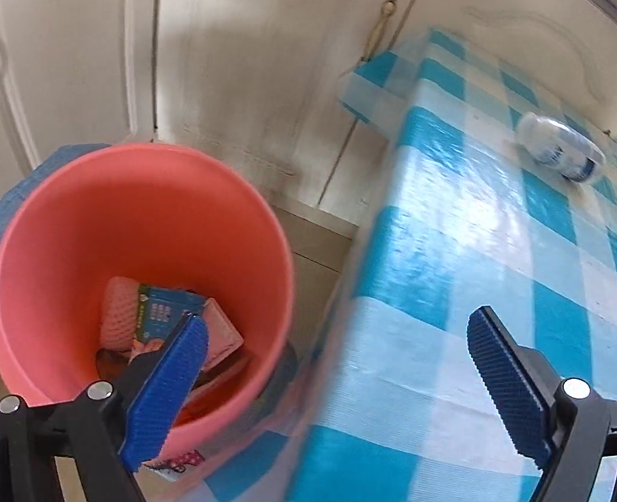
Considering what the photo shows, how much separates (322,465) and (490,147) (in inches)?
9.83

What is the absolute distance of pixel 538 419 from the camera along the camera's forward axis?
0.063 metres

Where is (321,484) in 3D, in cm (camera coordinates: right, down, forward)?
(0.3, 8.0, 10.5)

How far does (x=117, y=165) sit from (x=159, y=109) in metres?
0.543

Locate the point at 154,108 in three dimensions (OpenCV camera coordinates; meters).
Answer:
(-0.346, -0.305, 0.706)

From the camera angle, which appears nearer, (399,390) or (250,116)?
(399,390)

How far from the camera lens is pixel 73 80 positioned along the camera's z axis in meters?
0.426

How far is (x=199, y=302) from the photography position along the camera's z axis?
0.384 m

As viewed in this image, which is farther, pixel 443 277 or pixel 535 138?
pixel 535 138

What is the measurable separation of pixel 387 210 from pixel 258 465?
15.3cm

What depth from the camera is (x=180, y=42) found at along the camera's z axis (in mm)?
557

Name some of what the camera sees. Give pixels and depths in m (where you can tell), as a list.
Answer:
- pink bucket (135, 267): 0.364 m
- checked table (461, 303): 0.160 m
- clear plastic bottle (561, 149)

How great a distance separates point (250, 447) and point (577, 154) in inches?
13.03

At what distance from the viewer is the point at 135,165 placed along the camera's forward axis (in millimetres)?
263

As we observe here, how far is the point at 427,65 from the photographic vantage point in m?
0.302

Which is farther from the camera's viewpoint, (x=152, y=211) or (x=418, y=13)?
(x=418, y=13)

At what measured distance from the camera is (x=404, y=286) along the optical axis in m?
0.158

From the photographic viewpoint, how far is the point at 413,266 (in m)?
0.165
